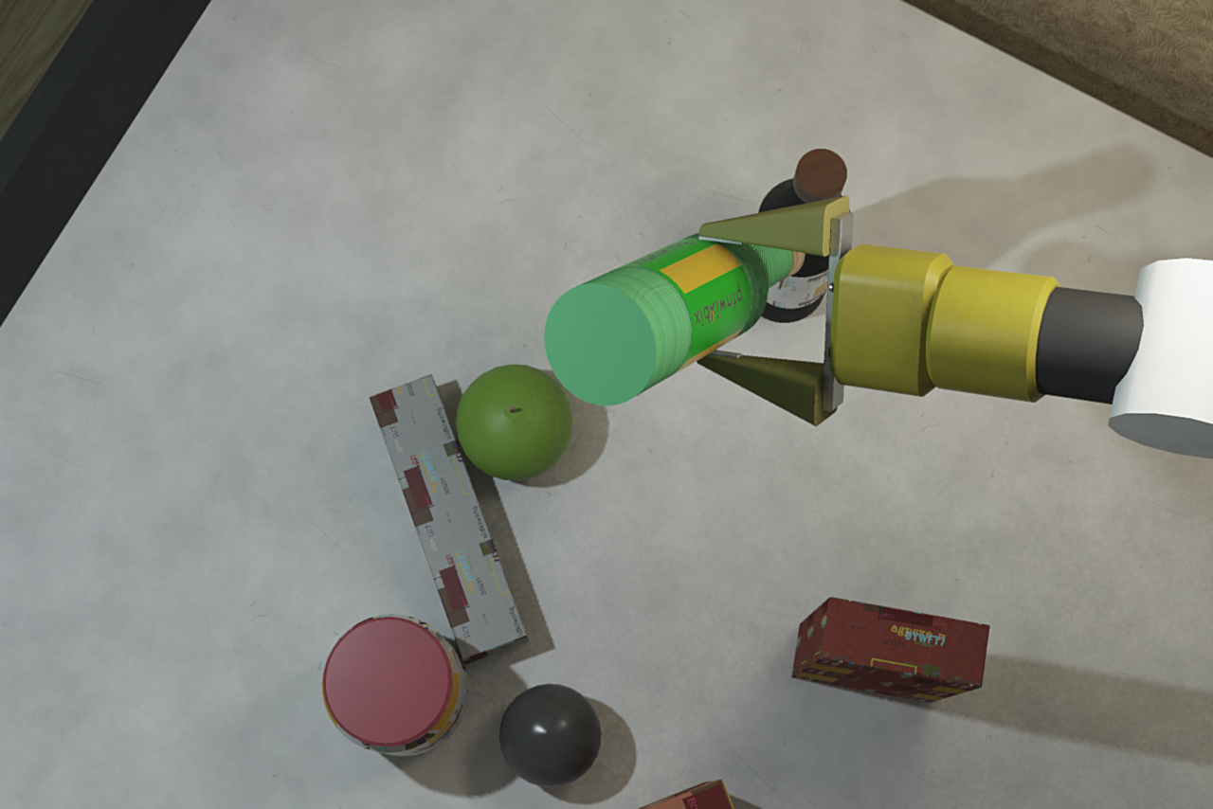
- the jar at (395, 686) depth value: 3.7 feet
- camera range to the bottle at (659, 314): 2.8 feet
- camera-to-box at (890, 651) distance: 3.5 feet
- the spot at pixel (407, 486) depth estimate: 4.0 feet
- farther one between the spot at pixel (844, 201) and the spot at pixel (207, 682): the spot at pixel (207, 682)
